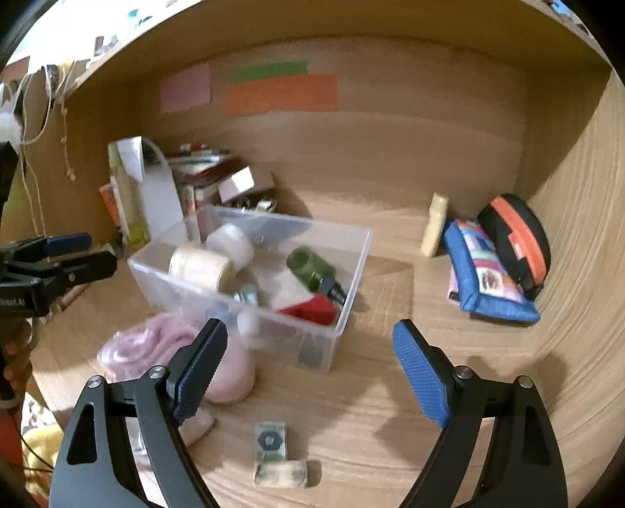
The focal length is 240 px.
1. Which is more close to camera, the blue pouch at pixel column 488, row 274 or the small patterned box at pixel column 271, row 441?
the small patterned box
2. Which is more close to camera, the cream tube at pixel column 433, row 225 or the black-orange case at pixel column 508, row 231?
the black-orange case
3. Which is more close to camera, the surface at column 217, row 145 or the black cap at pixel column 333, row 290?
the black cap at pixel column 333, row 290
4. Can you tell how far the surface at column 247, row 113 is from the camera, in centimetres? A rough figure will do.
around 34 cm
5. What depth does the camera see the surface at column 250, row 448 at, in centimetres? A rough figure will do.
around 14 cm
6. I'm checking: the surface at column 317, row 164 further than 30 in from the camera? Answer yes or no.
no
